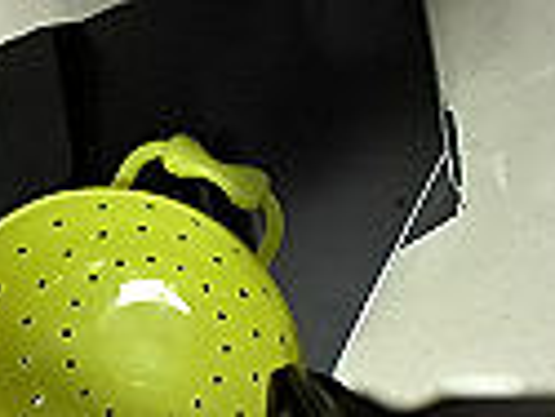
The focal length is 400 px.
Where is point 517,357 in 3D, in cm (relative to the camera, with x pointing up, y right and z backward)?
(-24.4, 39.1, -69.3)

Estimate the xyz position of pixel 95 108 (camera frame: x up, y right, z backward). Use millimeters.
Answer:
(134, -243, -518)

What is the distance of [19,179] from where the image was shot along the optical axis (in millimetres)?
518

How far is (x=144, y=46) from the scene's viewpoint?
1.612ft

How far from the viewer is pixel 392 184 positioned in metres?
0.377

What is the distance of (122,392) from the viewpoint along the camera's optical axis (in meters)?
0.148

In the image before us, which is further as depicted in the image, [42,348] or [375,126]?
[375,126]

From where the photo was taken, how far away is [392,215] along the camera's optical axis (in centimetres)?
37.8

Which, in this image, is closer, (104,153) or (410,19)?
(410,19)

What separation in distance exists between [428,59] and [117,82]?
14.55 inches

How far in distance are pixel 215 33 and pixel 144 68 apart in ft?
0.415

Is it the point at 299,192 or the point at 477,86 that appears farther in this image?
the point at 477,86

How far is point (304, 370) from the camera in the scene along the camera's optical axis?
0.449 ft

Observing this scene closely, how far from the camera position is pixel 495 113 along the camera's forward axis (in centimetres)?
62.6

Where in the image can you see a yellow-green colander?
[108,321]

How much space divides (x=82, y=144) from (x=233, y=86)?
230 mm

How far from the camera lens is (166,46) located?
1.567 ft

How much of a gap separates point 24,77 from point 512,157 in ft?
2.310
